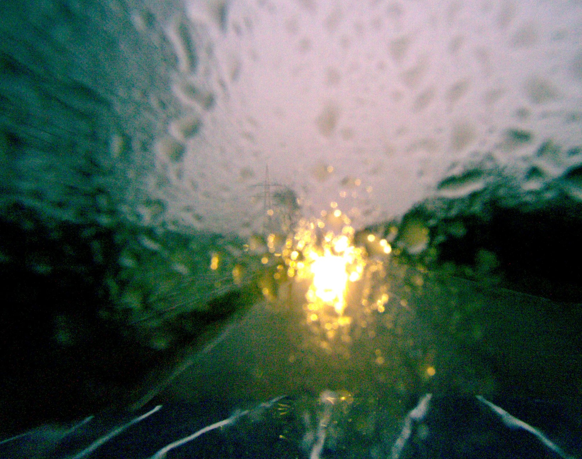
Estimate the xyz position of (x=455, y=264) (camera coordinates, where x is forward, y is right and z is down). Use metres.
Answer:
(21.67, 13.45, 2.79)

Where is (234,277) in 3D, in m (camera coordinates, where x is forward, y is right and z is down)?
(32.85, -5.91, 5.37)

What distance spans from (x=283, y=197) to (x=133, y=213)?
24970mm

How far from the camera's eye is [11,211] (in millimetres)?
5068

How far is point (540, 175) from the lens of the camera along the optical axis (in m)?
13.6

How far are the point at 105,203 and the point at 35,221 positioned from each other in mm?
1194

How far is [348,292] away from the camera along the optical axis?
33.0ft

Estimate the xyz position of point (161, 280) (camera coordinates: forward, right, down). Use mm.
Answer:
(33135, -13555, 5588)

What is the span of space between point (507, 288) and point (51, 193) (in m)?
13.2

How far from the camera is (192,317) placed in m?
9.57

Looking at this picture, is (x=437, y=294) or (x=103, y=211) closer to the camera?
(x=103, y=211)

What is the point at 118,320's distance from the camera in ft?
24.5

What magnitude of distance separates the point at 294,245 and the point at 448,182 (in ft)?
67.0

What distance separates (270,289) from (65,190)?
7558mm

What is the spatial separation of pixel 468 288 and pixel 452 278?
3.25m

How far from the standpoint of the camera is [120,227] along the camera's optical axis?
7.62 meters

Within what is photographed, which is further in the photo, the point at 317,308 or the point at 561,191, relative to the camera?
the point at 561,191

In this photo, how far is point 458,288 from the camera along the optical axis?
391 inches

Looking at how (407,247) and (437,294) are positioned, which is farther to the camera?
(407,247)

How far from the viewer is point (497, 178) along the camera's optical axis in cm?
2508

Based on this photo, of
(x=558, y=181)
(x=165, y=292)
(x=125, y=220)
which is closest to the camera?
(x=125, y=220)

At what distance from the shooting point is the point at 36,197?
6063mm

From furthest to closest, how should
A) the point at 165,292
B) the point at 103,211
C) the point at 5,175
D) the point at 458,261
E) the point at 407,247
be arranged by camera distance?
the point at 407,247 > the point at 165,292 > the point at 458,261 > the point at 103,211 > the point at 5,175
